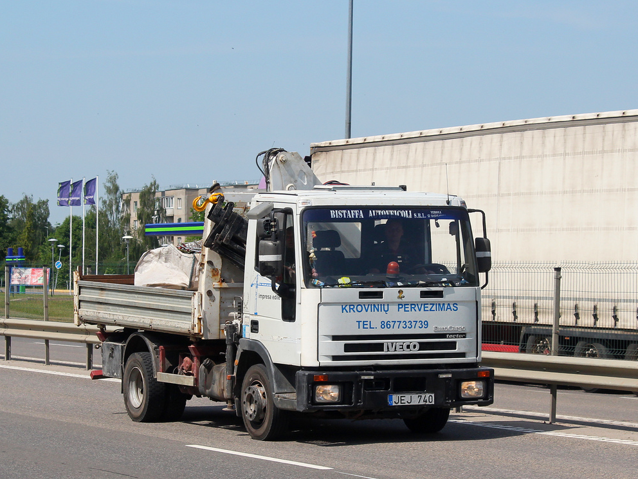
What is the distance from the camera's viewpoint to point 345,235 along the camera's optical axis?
27.1ft

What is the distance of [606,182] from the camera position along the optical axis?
15.2 meters

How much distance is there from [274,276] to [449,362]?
5.90 ft

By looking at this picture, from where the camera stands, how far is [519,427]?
32.8 ft

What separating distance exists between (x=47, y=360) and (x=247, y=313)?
383 inches

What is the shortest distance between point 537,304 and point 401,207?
8.11 meters

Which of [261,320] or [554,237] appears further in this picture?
[554,237]

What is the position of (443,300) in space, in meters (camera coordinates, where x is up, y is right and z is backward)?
(-0.55, 1.13, -8.32)

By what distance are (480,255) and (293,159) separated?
2.87m

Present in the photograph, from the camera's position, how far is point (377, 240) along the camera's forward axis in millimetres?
8356

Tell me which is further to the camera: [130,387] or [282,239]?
[130,387]

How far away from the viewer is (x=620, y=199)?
15015mm

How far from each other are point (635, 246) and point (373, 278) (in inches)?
316

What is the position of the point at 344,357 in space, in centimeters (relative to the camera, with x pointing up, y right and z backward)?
(-104, 22, -810)

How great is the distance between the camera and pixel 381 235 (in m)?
8.39

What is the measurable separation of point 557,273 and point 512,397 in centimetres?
218

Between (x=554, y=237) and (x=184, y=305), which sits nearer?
(x=184, y=305)

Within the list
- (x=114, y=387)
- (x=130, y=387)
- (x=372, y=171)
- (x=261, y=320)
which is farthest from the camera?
(x=372, y=171)

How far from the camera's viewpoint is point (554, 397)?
10.4 meters

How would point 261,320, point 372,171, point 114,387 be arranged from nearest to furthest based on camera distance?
1. point 261,320
2. point 114,387
3. point 372,171

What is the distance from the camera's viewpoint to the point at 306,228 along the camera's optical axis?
8226 mm

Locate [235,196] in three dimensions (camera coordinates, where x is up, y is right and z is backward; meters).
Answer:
(0.47, -0.90, -9.85)

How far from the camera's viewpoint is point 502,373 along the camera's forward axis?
11.0 meters
